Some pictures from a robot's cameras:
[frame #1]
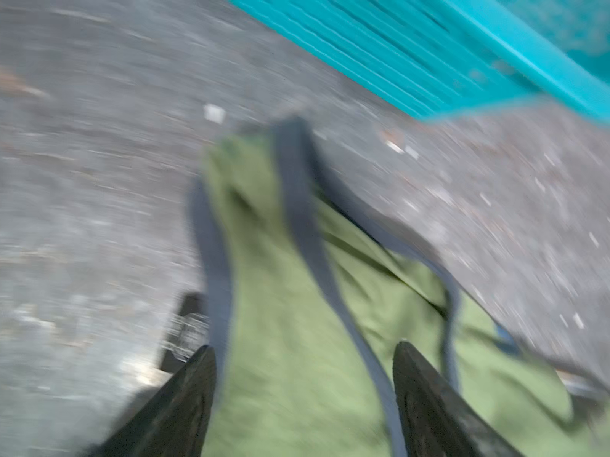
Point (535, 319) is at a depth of 21.1 cm.
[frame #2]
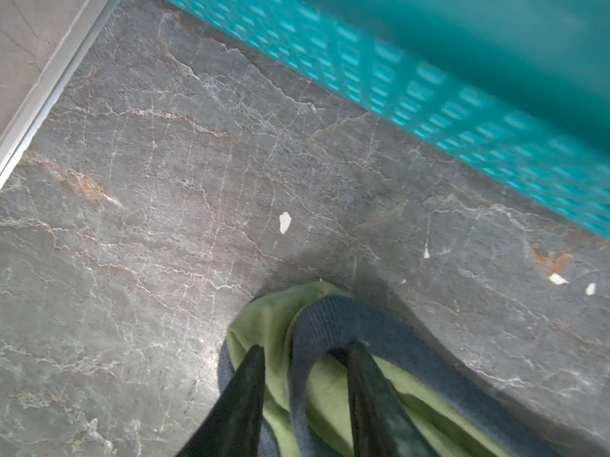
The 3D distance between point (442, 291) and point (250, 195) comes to 10.6 cm.
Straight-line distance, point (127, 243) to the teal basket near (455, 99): 16.2 cm.
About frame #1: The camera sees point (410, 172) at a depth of 19.3 cm.
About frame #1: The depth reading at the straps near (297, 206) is 17.3 cm.
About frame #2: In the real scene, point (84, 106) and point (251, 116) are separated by 10.1 cm, point to point.
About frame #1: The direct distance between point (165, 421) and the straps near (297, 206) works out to 12.9 cm.
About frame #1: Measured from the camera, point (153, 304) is 15.6 cm away.
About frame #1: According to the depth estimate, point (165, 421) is 6.1 cm from the camera.
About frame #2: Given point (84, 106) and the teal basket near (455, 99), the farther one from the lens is point (84, 106).
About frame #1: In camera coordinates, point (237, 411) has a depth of 16.2 cm.
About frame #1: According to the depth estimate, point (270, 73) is 17.4 cm from the camera.
